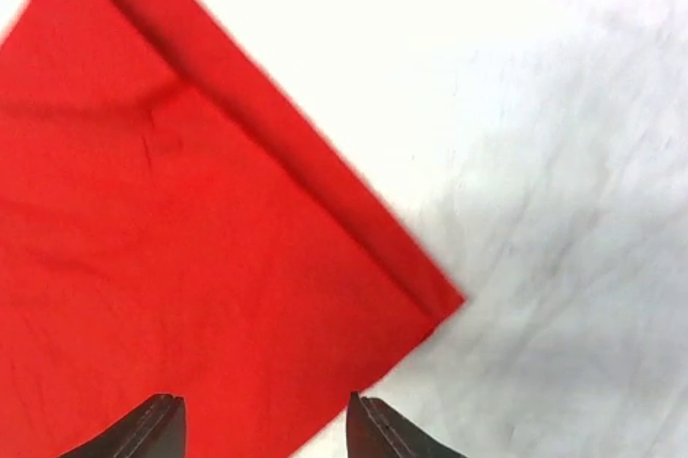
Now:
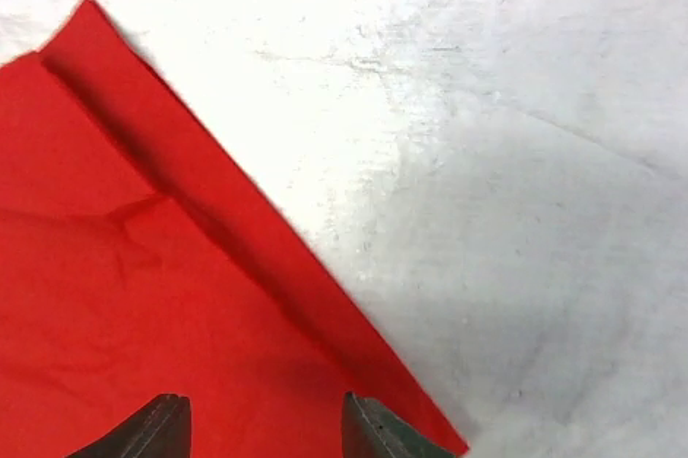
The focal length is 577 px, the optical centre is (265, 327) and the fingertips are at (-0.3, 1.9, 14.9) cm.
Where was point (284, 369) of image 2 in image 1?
[299, 239]
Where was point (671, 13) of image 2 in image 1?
out of view
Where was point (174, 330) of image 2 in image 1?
[197, 208]
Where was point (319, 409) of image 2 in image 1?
[332, 273]
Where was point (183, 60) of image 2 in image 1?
out of view
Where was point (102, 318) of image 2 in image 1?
[131, 203]
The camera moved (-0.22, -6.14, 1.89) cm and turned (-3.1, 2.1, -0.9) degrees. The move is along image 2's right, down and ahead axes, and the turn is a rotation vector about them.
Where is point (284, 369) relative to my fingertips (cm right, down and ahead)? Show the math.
In image 1: (299, 239)
Lens distortion: small
Corrected for the turn = (299, 239) rotated by (3.1, -2.1, 0.9) degrees = (280, 207)
Parallax in y = 207 - 369 = -162 px
Pixels from centre = 207 - 327 = -120 px
Depth = (focal length * move down - pixels from centre * move ahead) / parallax = (577 * (-6.14) - (-120) * 1.89) / (-162) = (-3542.78 - (-226.8)) / (-162) = -3315.98 / (-162) = 20.5 cm
Right of the camera = (x - centre x) * depth / focal length = (284 - 265) * 20.5 / 577 = 0.7 cm
Down from the camera = (y - centre y) * depth / focal length = (369 - 327) * 20.5 / 577 = 1.5 cm
Offset = (right, down, depth) - fingertips = (0.7, 1.5, 20.5) - (-0.3, 1.9, 14.9) = (1.0, -0.4, 5.6) cm
Between the fingers? no
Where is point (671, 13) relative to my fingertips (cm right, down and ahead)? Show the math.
In image 1: out of view, so can't triangulate
Estimated depth ≈ 15.6 cm
Right of the camera ≈ 11.1 cm
Down from the camera ≈ -8.6 cm
Offset = (right, down, depth) - fingertips = (11.1, -8.6, 15.6) - (-0.3, 1.9, 14.9) = (11.4, -10.5, 0.7) cm
Between the fingers? no
